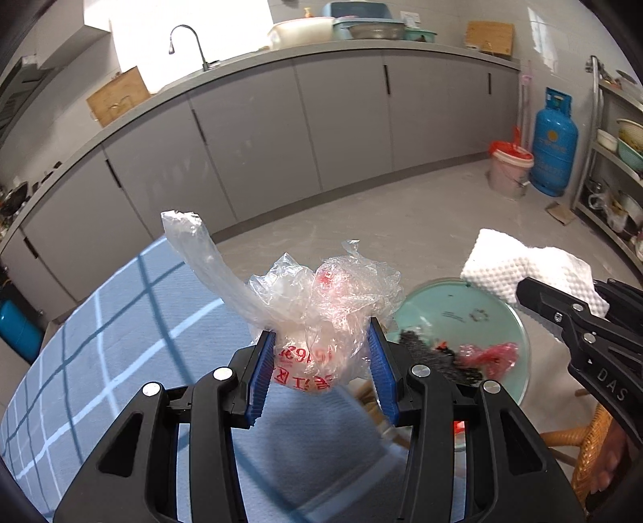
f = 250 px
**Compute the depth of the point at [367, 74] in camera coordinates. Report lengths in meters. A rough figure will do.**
Roughly 0.82 m from the viewpoint.

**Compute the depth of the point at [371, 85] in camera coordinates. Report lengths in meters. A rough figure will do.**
Roughly 0.86 m from the viewpoint.

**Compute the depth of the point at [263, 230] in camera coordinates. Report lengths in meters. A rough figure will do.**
Roughly 1.16 m from the viewpoint.

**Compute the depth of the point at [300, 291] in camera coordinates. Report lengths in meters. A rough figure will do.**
Roughly 0.11 m from the viewpoint.

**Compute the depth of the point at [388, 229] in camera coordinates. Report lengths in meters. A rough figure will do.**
Roughly 1.01 m from the viewpoint.

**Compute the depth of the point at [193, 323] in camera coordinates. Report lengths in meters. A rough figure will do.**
Roughly 0.22 m from the viewpoint.

